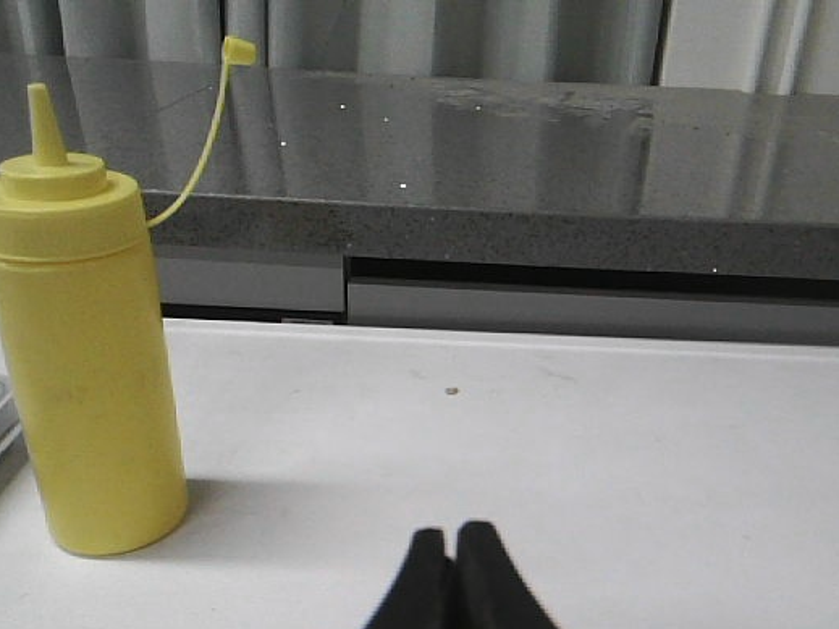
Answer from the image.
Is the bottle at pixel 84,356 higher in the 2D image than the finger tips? Yes.
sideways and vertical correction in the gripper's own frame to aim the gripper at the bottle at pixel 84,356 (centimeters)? 15 centimeters to the left; 3 centimeters down.
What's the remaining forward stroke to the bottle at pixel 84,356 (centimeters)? Roughly 19 centimeters.
